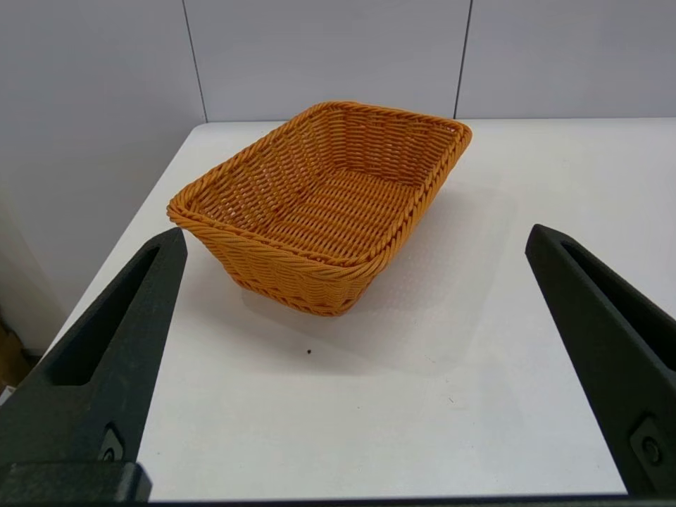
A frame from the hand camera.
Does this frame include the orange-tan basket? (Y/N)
Y
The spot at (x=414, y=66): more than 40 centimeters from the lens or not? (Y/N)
Y
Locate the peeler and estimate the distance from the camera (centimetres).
not found
